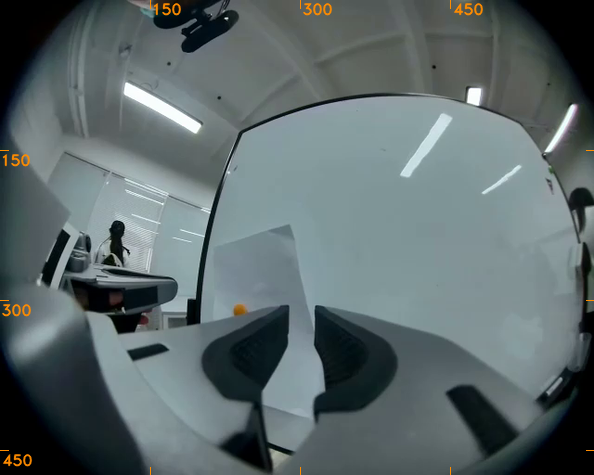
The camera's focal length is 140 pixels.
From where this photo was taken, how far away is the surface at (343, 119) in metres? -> approx. 0.282 metres
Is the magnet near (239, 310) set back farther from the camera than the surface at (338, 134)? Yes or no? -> no
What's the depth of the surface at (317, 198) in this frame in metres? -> approx. 0.240 metres
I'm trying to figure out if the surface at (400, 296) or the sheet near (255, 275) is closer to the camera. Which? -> the surface at (400, 296)
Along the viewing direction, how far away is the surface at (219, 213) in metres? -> approx. 0.335 metres
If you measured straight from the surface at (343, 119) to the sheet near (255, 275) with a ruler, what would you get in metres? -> approx. 0.414 metres
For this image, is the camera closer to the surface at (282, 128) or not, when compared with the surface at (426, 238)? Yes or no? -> no
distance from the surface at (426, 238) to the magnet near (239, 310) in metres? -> approx. 0.323 metres
